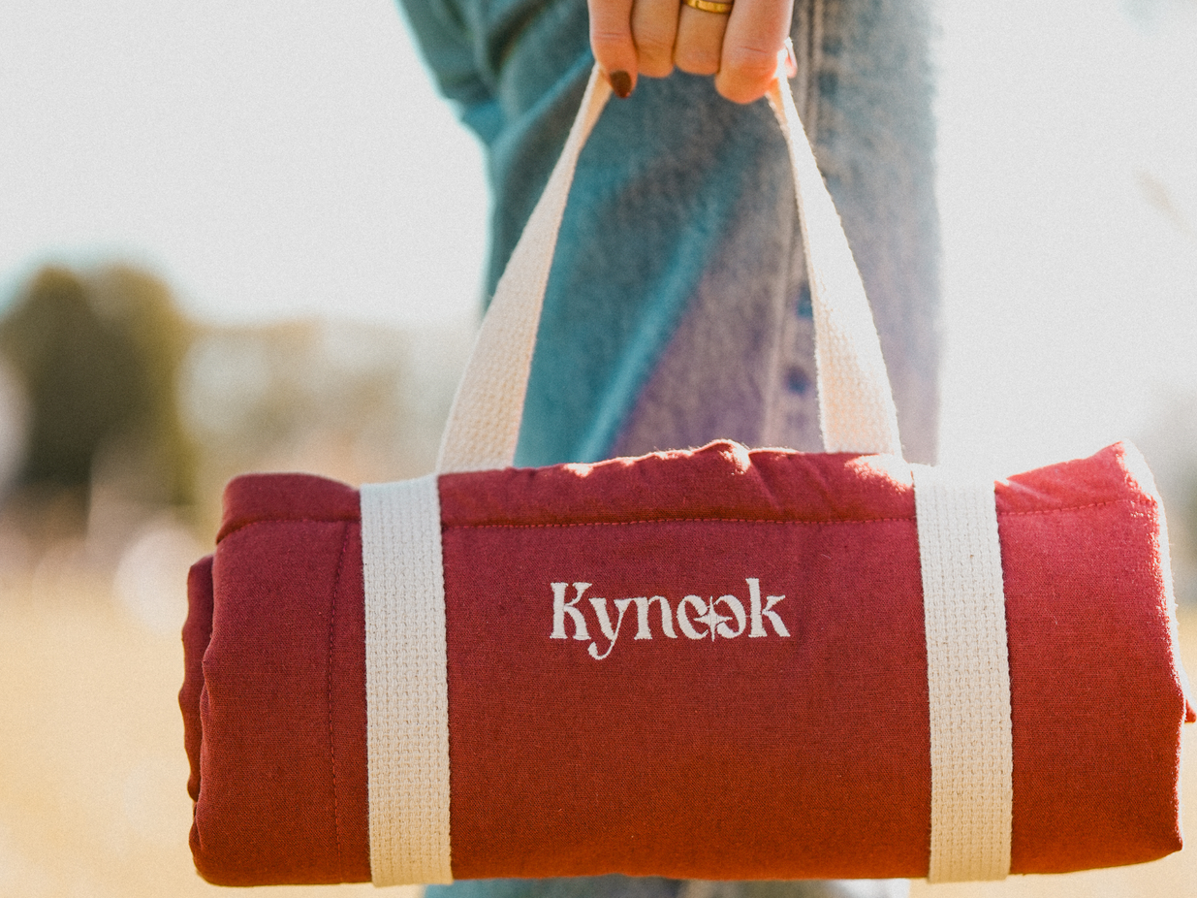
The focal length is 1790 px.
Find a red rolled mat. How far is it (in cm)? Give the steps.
Pixel: (683, 701)
Opposite edges: (186, 688), (1174, 659)
Size in pixels = sqrt((1174 - 186)^2 + (688 - 659)^2) = 988 px
Real size ≈ 34.0 cm
Depth = focal length * real size / size in pixels = 1790 * 34.0 / 988 = 61.6 cm
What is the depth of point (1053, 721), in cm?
61.2
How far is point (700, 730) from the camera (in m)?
0.611
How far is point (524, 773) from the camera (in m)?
0.612
